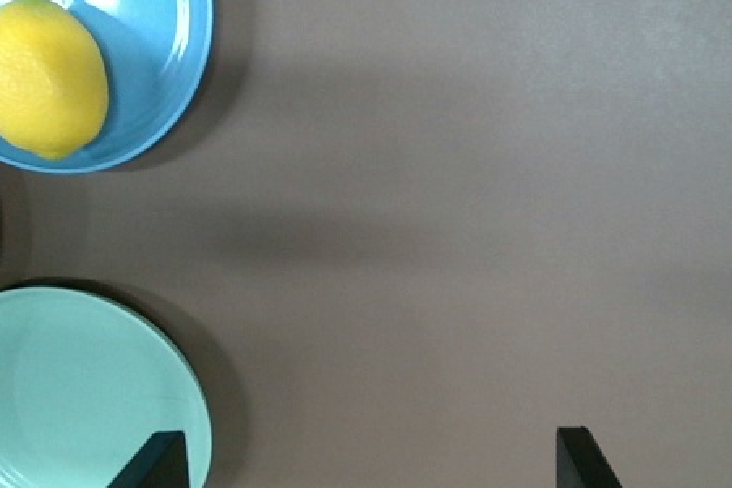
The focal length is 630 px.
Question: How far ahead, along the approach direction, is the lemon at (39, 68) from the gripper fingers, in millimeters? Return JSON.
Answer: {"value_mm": 173}

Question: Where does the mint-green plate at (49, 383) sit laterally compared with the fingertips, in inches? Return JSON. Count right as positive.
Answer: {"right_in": -9.4}

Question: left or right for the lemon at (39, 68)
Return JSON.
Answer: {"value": "left"}

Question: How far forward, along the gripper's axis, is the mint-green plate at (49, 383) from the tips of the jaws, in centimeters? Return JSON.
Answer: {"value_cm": 25.8}

